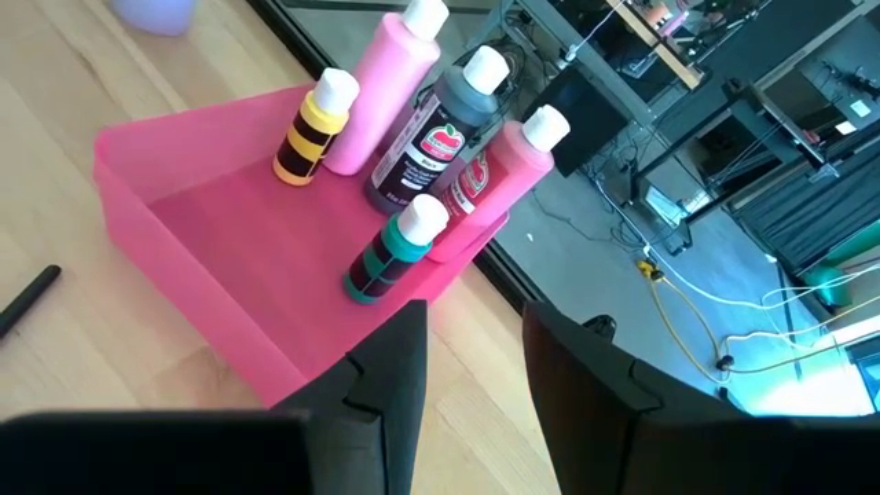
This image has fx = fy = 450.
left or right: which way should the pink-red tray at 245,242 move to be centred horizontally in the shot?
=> right
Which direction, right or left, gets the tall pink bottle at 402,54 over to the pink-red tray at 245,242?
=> left
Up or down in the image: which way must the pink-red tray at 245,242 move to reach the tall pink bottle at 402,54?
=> up
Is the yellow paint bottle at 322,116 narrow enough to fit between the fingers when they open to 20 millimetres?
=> nope
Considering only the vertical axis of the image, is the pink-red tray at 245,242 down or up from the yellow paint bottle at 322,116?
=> down
